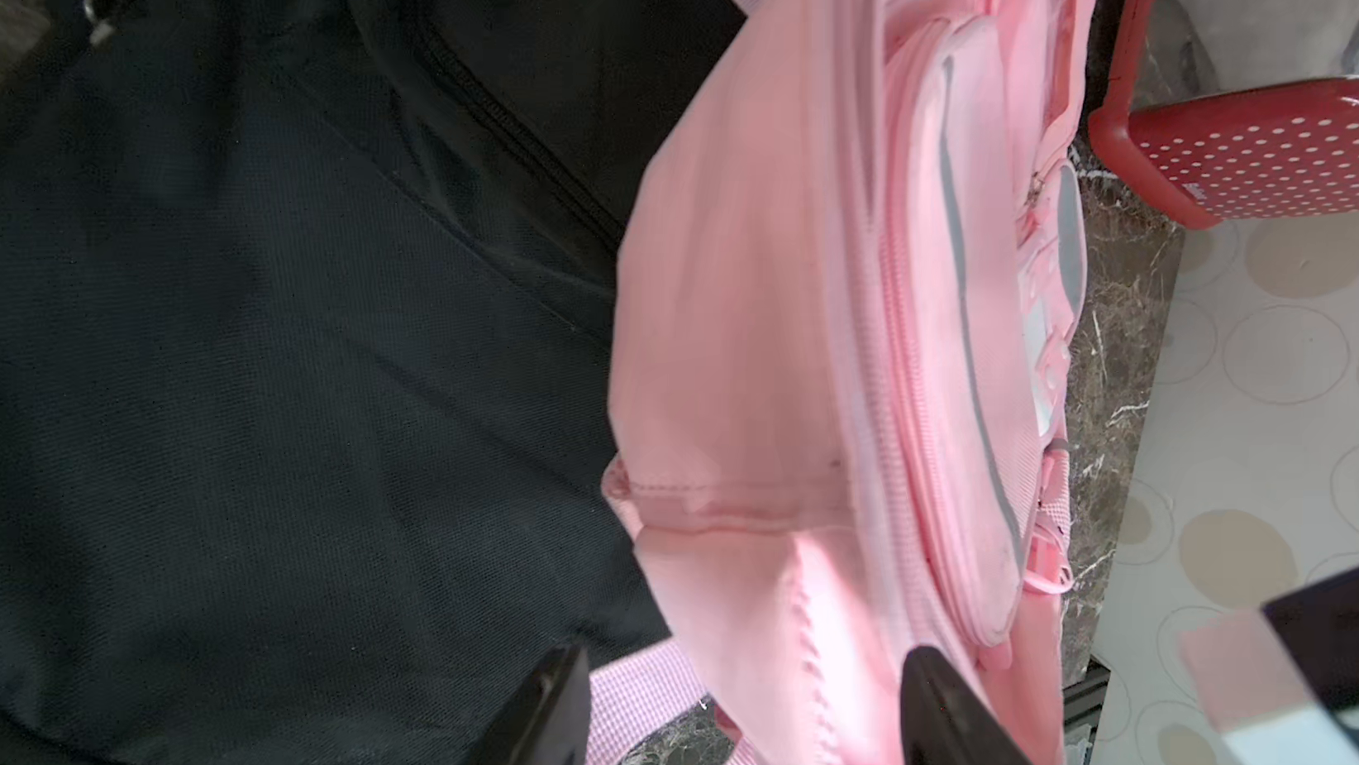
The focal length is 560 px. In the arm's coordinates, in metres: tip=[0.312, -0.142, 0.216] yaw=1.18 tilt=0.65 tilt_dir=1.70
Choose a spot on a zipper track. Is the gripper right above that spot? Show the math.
Zipper track: at (446, 68)
Where the gripper would land: (530, 437)
Error right in the image ≈ -0.021 m
Error up in the image ≈ 0.124 m
Image right, in the arm's axes = (cos(yaw), sin(yaw)) = (cos(1.18), sin(1.18)) = (0.381, 0.925)
Image up, in the arm's axes = (-sin(yaw), cos(yaw)) = (-0.925, 0.381)
Move = error right · image right + error up · image up = -0.021 · (0.381, 0.925) + 0.124 · (-0.925, 0.381) = (-0.123, 0.028) m
Target = tip + move = (0.312, -0.142) + (-0.123, 0.028) = (0.189, -0.114) m
Length of the move = √((-0.123)² + 0.028²) = 0.126 m
Lined up (within 0.02 m)? 0.126 ≥ 0.02, so no
